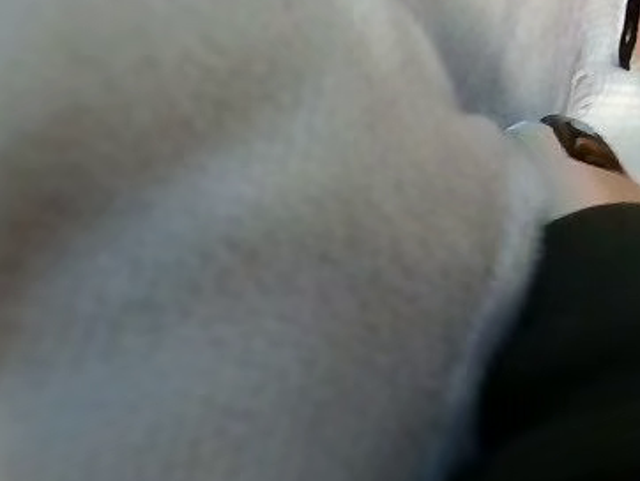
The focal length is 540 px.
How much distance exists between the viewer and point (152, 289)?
0.174 feet

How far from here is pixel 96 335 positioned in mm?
51

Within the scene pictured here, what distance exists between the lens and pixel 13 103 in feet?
0.163

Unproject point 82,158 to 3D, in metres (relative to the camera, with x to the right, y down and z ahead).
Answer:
(-0.022, -0.008, 0.052)

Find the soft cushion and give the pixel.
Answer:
(106, 218)

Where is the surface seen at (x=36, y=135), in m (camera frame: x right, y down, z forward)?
(-0.025, -0.009, 0.050)

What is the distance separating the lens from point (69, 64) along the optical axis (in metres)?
0.052

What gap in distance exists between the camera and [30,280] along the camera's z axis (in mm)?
50

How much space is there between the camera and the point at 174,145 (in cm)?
5.6

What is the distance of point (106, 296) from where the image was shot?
0.052 meters

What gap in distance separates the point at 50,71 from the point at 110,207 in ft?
0.043

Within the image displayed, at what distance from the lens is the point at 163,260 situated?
0.176ft
